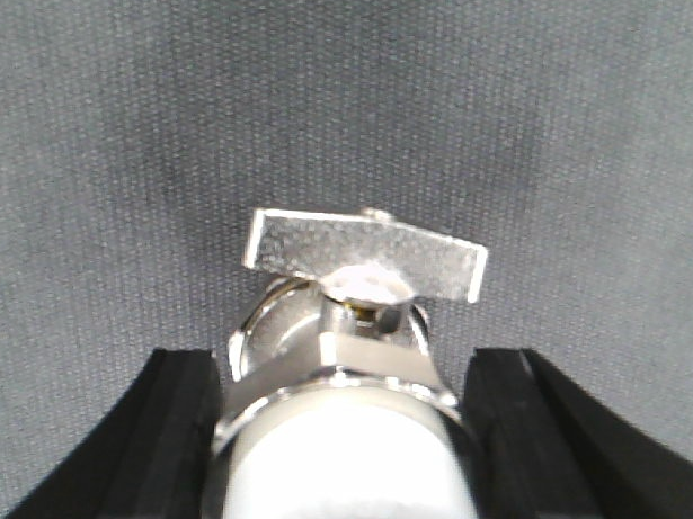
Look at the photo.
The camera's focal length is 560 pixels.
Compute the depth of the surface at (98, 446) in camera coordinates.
approximately 8.3 cm
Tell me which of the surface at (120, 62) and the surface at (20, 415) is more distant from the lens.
the surface at (20, 415)
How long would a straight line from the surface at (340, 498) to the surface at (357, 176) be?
approximately 10.5 cm
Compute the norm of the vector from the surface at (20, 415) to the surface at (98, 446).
approximately 12.4 cm
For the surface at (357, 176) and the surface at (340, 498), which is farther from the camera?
the surface at (357, 176)
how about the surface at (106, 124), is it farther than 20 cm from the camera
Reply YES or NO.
NO
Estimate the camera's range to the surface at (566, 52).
approximately 15.6 cm
